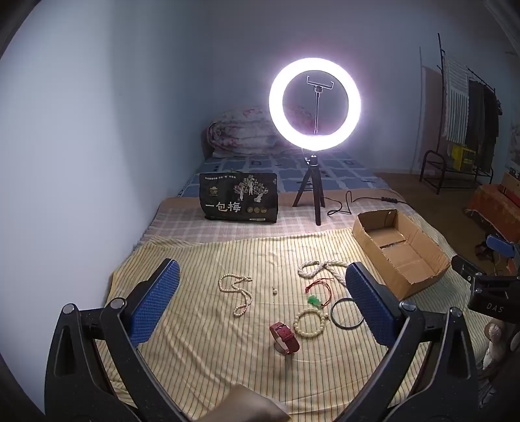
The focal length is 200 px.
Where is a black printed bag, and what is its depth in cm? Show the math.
Position in the image: (233, 197)
Endpoints: (199, 196), (277, 197)
Size in pixels = √((277 − 199)² + (197 − 196)²) = 78 px
True size ≈ 23.8 cm
Distance from the camera = focal length × true size / size in pixels = 200 × 23.8 / 78 = 61.0 cm
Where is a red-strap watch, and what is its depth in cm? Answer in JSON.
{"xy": [282, 334], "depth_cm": 25.2}
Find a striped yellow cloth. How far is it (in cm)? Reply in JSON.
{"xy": [201, 351], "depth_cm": 26.4}
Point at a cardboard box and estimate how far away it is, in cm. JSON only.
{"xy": [407, 258], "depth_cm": 40.6}
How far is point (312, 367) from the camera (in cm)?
23.2
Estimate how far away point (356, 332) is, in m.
0.28
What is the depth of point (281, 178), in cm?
95.8
